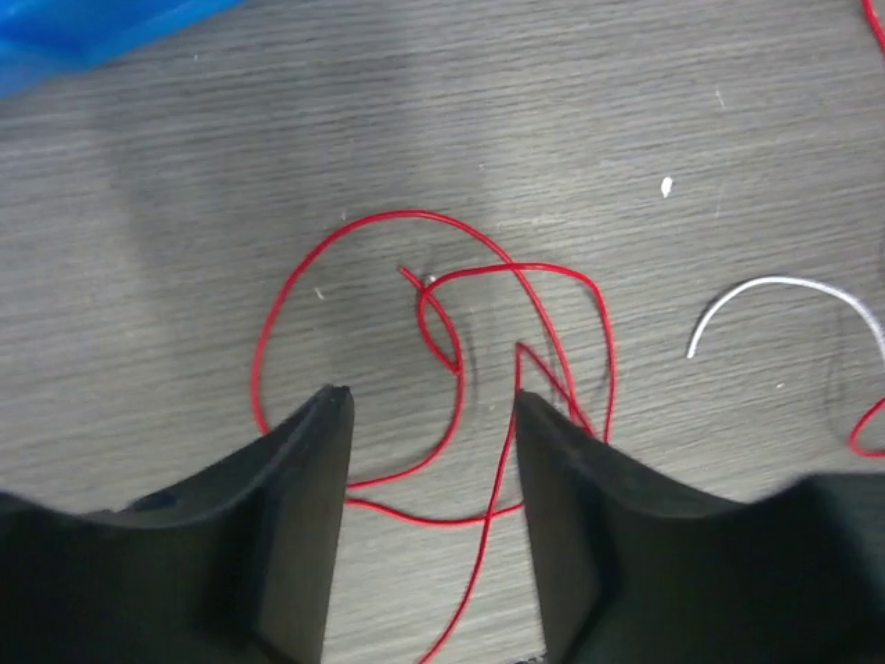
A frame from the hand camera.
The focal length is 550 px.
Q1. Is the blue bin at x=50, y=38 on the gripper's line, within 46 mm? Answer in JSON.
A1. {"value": false}

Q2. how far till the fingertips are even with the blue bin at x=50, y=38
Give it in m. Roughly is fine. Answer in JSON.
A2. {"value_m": 0.02}

